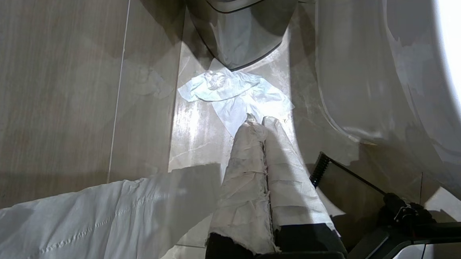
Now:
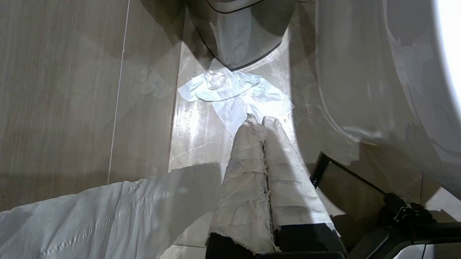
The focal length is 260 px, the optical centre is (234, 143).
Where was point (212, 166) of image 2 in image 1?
[212, 167]
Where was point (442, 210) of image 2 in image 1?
[441, 210]
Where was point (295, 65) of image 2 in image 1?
[295, 65]
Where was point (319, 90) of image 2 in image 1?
[318, 90]
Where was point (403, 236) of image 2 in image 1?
[403, 235]
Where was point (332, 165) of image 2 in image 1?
[332, 165]
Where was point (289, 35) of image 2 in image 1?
[289, 35]
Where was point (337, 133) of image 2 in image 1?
[337, 133]
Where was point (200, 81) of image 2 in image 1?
[200, 81]
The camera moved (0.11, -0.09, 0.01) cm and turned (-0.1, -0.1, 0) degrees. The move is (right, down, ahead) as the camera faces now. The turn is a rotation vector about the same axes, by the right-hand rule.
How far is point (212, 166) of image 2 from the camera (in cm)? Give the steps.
Same point in image 1: (212, 167)
Lens distortion: small
Corrected for the turn = (212, 167) rotated by (0.1, 0.1, 0) degrees = (212, 167)
Shift in y = 167 − 166 = 1 px, too small to triangulate
Depth by eye ≈ 63.0 cm
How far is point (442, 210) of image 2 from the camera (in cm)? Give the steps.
Same point in image 1: (441, 210)
Lens distortion: small
Corrected for the turn = (441, 210) rotated by (0.1, 0.1, 0) degrees = (442, 210)
Shift in x = 442 − 442 = 0 px, too small to triangulate
Depth by eye ≈ 62.9 cm
